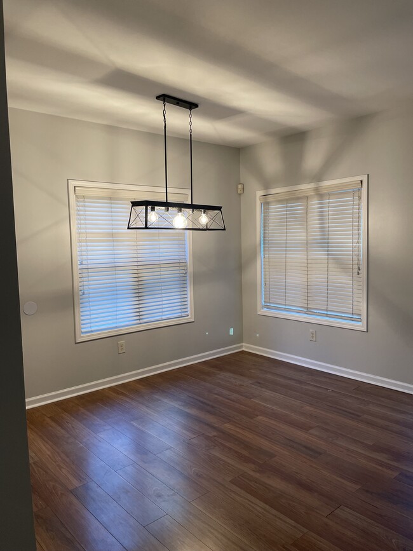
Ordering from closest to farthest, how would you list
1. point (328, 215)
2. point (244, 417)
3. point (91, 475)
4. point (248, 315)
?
point (91, 475), point (244, 417), point (328, 215), point (248, 315)

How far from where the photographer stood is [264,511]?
7.25ft

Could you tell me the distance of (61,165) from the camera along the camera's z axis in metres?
3.79

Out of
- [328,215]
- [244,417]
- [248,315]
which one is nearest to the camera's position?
[244,417]

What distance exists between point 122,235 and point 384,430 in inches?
117

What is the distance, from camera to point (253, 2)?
2.00 metres

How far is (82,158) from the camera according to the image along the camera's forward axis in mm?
3924

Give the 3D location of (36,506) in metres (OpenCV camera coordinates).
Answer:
(-0.95, 1.29, 2.29)

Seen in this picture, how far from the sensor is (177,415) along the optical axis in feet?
11.3

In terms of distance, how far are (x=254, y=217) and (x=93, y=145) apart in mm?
2136

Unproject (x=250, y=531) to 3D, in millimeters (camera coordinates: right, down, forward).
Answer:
(222, 1289, 2053)

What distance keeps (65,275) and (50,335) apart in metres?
0.57

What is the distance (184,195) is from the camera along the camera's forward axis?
4.70 meters

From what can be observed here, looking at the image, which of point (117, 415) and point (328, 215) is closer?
point (117, 415)

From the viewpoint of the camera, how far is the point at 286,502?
228 cm

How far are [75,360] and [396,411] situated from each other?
2923mm

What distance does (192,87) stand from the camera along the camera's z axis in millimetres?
3094

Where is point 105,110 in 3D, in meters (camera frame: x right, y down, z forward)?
(-0.90, -1.46, 3.63)

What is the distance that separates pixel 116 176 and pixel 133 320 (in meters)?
1.52

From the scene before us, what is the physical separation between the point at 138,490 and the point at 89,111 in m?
3.07

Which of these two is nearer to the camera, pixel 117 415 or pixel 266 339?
pixel 117 415

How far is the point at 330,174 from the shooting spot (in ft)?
14.1

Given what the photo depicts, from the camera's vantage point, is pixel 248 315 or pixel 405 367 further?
pixel 248 315
